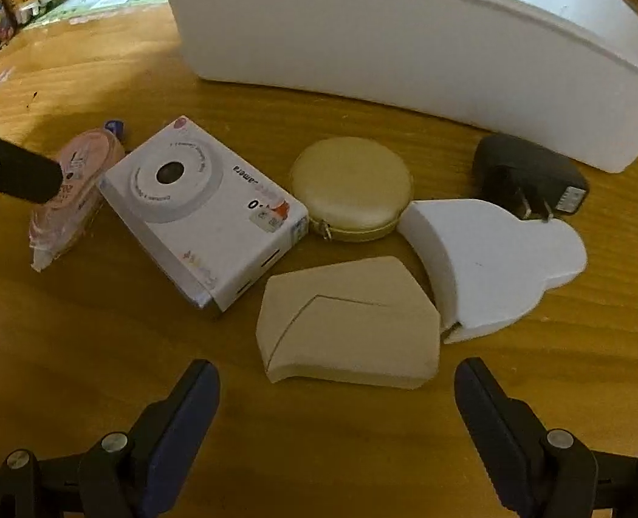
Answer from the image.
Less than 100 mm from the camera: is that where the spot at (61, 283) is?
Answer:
Nope
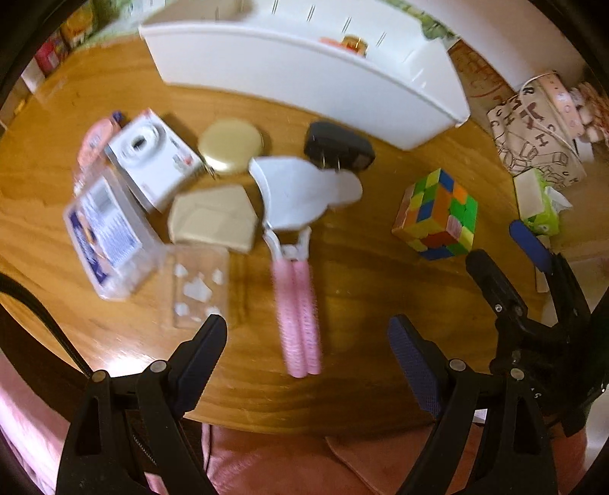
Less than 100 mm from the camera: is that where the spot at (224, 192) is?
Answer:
Nope
